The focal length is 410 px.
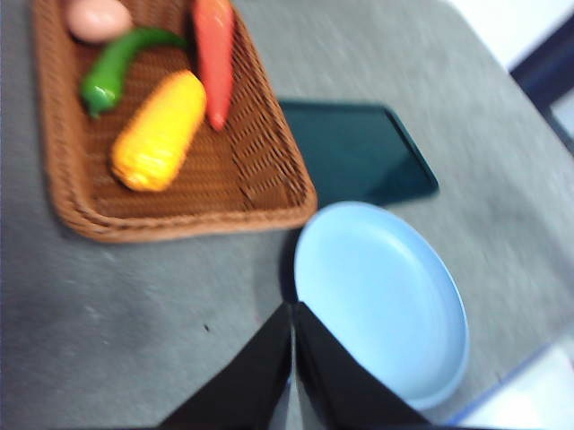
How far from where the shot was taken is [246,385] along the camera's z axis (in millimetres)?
78

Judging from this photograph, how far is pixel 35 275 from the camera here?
0.277 m

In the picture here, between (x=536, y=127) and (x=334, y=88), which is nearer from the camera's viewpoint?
(x=334, y=88)

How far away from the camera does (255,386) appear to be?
7.7 cm

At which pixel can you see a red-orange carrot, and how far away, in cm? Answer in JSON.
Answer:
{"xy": [214, 54], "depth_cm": 40.6}

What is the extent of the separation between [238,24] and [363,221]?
0.820 feet

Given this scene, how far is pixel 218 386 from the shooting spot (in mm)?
77

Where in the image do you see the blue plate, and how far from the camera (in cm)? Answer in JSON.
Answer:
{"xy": [382, 299], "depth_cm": 41.3}

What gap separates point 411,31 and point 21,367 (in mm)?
844

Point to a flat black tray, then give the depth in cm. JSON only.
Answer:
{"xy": [355, 152], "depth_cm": 52.0}

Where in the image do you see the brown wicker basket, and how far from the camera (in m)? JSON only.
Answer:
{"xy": [260, 170], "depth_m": 0.382}

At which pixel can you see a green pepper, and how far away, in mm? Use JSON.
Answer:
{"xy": [117, 67], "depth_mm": 351}

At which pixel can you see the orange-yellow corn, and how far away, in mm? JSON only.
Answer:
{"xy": [159, 130], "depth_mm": 316}

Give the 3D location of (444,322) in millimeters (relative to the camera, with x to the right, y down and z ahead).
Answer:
(157, 112, 425)

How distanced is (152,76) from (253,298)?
0.241 meters

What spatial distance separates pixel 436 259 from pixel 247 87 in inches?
10.83

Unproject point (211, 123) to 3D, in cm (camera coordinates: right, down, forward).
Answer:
(-8.1, -9.0, 39.9)

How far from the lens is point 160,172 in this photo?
307mm

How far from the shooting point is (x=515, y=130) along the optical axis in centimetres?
82.2

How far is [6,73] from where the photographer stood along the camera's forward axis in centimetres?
34.5

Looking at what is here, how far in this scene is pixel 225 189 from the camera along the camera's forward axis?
378 mm

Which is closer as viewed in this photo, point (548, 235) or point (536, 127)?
point (548, 235)

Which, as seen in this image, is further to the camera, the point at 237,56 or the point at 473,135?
the point at 473,135
